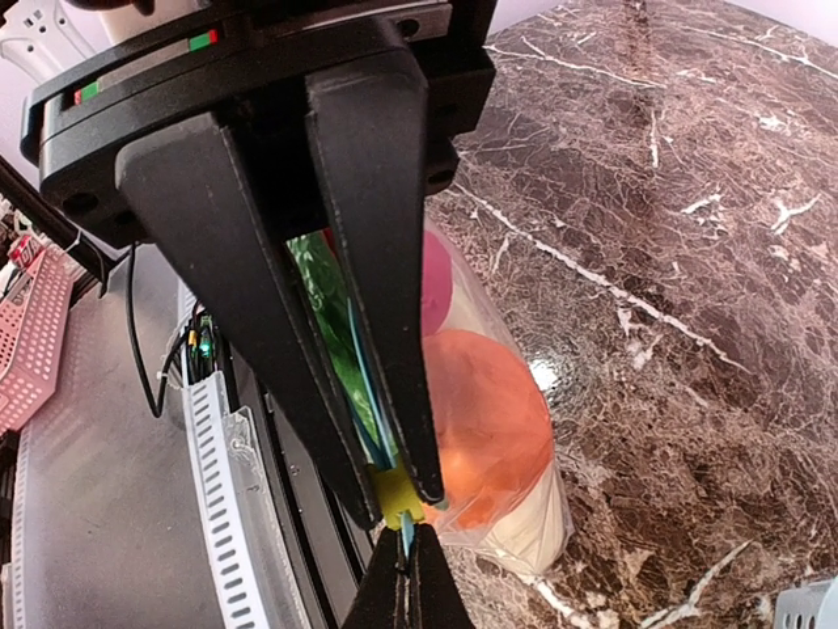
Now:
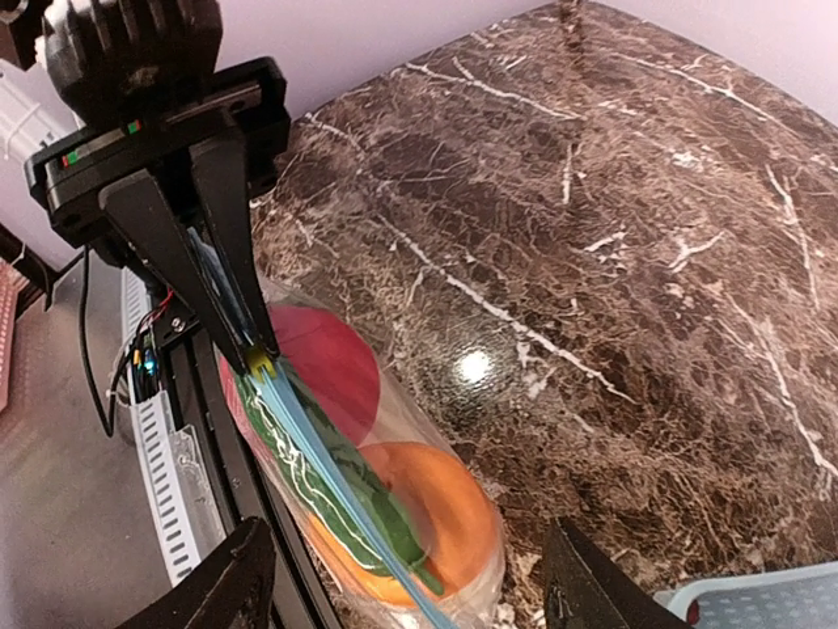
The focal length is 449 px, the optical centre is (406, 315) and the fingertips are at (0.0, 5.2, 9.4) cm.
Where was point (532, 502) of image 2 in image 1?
[642, 488]
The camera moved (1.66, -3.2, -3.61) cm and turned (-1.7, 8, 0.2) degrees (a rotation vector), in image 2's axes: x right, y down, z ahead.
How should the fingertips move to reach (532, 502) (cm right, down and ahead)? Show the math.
Match in image 1: (642, 488)
Lens distortion: too large to triangulate
Depth ≈ 25.7 cm
Right of the camera ≈ 7.8 cm
Down from the camera ≈ 11.7 cm
From the fingertips = (right, down, depth) − fingertips = (7.8, 11.7, 25.7) − (0.0, 5.2, 9.4) = (7.8, 6.5, 16.3) cm
Is that point where the fingertips would close? no
